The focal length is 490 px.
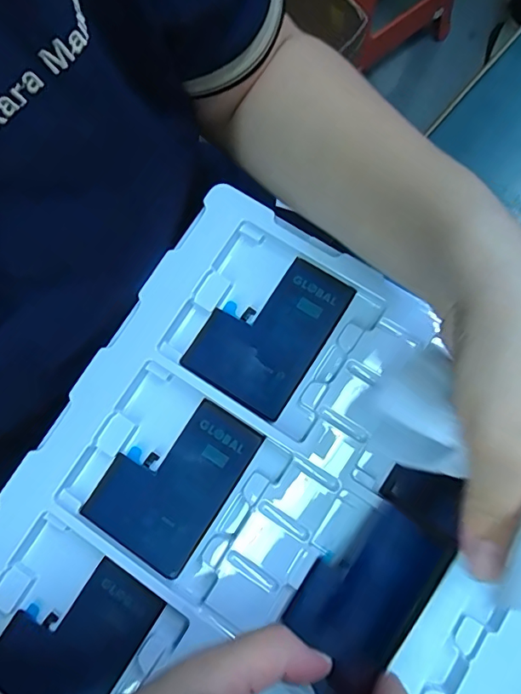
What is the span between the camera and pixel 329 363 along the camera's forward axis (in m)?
0.282

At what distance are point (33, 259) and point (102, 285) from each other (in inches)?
1.91

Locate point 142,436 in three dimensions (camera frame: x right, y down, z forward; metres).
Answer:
(-0.068, 0.052, 0.286)

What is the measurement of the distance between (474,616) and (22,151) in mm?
307

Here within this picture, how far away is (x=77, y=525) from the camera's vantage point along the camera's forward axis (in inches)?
10.75

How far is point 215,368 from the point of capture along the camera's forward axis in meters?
0.286

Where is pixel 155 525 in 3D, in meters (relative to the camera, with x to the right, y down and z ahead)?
(-0.058, 0.099, 0.274)

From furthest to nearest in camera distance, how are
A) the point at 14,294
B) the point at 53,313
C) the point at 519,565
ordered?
the point at 53,313 → the point at 14,294 → the point at 519,565

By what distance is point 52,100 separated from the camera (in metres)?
0.191

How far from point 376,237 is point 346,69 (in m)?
0.106

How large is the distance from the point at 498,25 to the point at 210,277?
1.201 m

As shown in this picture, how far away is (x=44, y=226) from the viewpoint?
0.224 metres

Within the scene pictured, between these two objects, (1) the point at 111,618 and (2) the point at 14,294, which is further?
(1) the point at 111,618

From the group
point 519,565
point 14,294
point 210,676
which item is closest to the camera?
point 519,565

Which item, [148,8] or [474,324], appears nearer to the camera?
[474,324]

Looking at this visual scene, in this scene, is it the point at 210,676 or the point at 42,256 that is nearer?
the point at 210,676

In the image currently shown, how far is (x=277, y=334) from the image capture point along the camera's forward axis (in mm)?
288

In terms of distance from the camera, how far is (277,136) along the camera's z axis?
0.278 metres

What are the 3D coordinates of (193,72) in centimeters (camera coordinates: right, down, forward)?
(-3.5, -14.3, 25.1)

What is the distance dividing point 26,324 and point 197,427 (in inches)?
4.15

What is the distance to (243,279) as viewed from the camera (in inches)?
11.63

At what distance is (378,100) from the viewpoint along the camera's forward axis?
25.2 cm

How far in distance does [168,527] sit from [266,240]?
0.576 feet
